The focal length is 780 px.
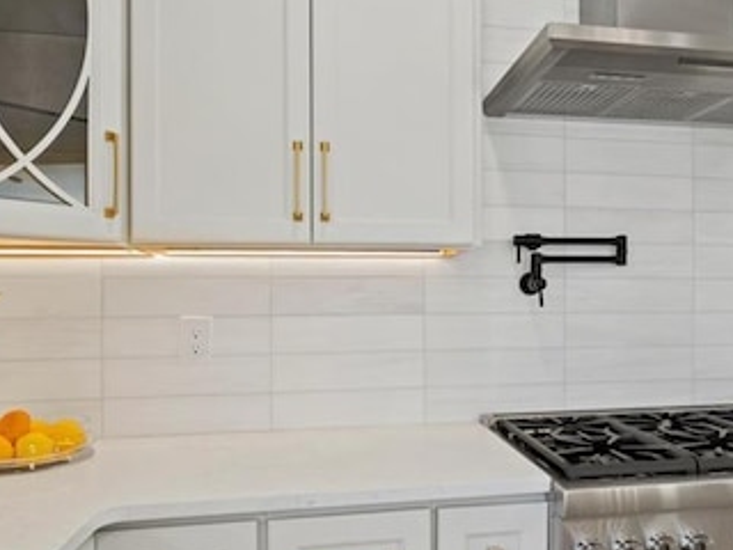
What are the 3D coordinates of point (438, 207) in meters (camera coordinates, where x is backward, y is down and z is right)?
(-1.88, -0.16, 0.18)

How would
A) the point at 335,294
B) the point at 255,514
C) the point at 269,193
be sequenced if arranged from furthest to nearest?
the point at 335,294 → the point at 269,193 → the point at 255,514

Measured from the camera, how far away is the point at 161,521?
1.50m

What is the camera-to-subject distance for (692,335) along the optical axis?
2264 millimetres

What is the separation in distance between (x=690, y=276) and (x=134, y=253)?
157 cm

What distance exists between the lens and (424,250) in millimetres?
2023

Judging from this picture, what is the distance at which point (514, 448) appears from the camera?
1.85 m

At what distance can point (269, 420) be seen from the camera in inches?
85.0

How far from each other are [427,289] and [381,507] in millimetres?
813

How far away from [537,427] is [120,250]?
3.75ft

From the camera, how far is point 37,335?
2.11 metres

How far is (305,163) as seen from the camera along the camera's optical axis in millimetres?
1860

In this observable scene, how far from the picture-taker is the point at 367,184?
6.14 ft

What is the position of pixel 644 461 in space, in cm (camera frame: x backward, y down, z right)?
(-158, 40, 59)

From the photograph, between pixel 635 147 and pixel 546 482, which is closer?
pixel 546 482

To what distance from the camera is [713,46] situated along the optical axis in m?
1.67

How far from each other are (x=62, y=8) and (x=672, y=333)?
177 cm

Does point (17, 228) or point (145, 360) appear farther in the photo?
point (145, 360)

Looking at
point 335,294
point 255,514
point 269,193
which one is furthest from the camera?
point 335,294

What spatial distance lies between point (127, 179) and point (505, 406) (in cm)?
115

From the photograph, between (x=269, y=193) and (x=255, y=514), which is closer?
(x=255, y=514)

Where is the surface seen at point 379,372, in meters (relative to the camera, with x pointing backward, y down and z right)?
(-2.19, 0.27, 0.04)

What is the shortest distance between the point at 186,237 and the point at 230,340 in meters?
0.42
